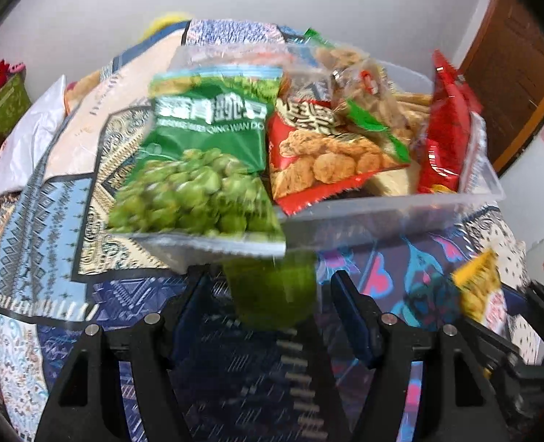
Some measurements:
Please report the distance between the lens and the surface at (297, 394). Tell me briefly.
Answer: The distance between the lens and the surface at (297, 394) is 0.094 metres.
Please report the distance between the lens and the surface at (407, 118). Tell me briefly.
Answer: The distance between the lens and the surface at (407, 118) is 0.149 metres.
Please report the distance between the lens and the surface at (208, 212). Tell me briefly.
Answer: The distance between the lens and the surface at (208, 212) is 0.058 metres.
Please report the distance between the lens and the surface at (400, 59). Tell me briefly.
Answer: The distance between the lens and the surface at (400, 59) is 1.095 metres.
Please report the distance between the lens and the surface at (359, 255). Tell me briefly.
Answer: The distance between the lens and the surface at (359, 255) is 0.144 metres.
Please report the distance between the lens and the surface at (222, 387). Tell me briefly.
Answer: The distance between the lens and the surface at (222, 387) is 0.093 metres.
